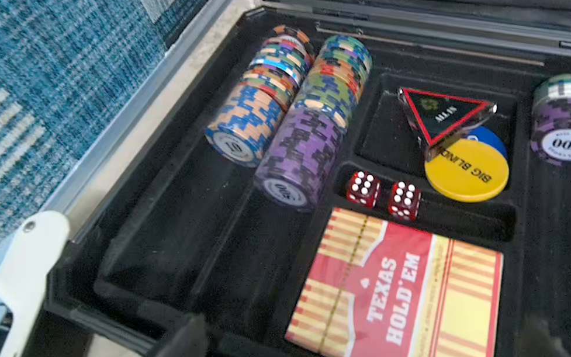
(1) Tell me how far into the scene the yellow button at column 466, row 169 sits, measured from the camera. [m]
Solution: Around 0.209 m
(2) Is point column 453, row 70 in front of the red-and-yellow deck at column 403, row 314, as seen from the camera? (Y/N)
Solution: N
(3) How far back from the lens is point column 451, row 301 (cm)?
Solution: Around 18.2 cm
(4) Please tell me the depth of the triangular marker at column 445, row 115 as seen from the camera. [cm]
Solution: Around 23.1 cm
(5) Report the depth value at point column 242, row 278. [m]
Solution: Around 0.231 m
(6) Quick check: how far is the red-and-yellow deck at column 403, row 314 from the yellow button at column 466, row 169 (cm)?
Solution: Around 8.1 cm
